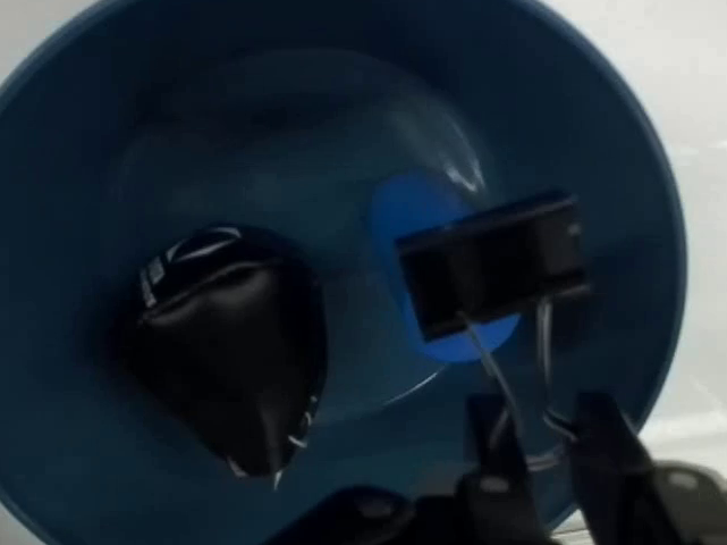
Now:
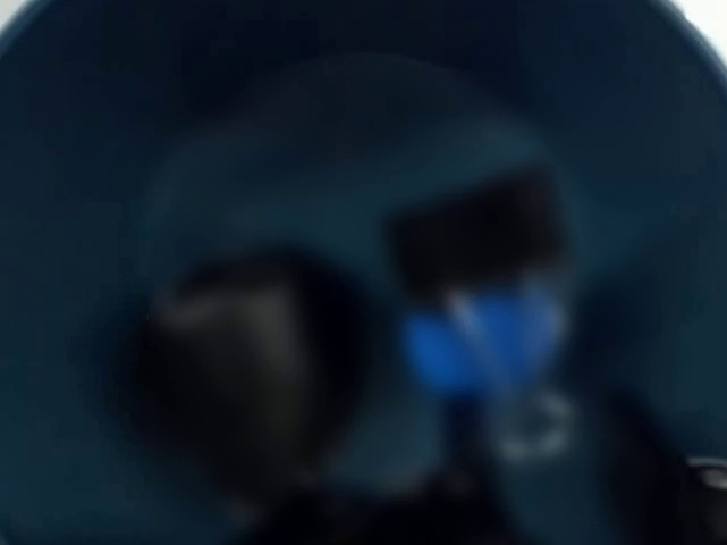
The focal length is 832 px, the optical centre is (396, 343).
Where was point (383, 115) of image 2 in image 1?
[318, 98]
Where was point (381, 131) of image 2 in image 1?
[317, 112]
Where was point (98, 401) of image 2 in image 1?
[90, 388]
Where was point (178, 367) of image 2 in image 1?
[171, 359]
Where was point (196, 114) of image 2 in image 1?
[145, 115]
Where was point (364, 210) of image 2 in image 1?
[307, 184]
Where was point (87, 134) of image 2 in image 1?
[56, 157]
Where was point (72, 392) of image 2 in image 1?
[67, 385]
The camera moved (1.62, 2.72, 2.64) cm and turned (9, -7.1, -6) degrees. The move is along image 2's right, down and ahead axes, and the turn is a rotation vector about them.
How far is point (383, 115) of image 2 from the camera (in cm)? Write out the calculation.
In image 1: (318, 98)
Lens distortion: small
With the camera's turn undone = (318, 98) rotated by (-9, 7.1, 6) degrees = (441, 234)
Parallax in y = 234 - 115 = 119 px
Pixels from centre = 234 - 343 = -109 px
Depth = (focal length * move down - pixels from centre * move ahead) / parallax = (832 * 2.72 - (-109) * 2.64) / 119 = (2263.04 - (-287.76)) / 119 = 2550.8 / 119 = 21.4 cm
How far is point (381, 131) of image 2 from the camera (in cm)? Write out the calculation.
In image 1: (317, 112)
Lens distortion: small
With the camera's turn undone = (317, 112) rotated by (-9, 7.1, 6) degrees = (438, 247)
Parallax in y = 247 - 131 = 116 px
Pixels from centre = 247 - 343 = -96 px
Depth = (focal length * move down - pixels from centre * move ahead) / parallax = (832 * 2.72 - (-96) * 2.64) / 116 = (2263.04 - (-253.44)) / 116 = 2516.48 / 116 = 21.7 cm
